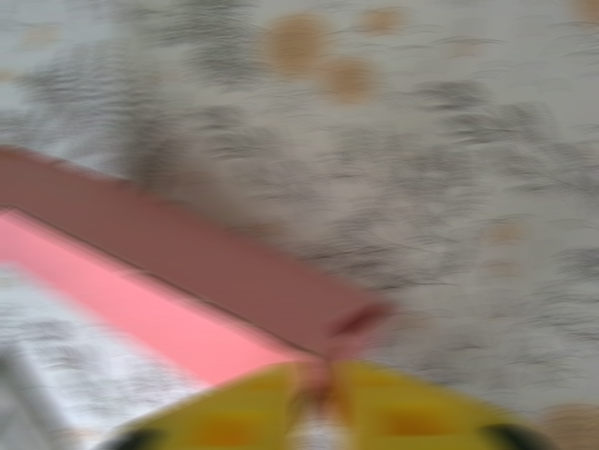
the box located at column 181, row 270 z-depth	5 in
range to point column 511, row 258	8 in
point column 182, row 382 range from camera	11 in
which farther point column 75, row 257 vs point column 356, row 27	point column 356, row 27
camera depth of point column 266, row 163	10 in
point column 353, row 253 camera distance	9 in
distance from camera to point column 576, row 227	8 in
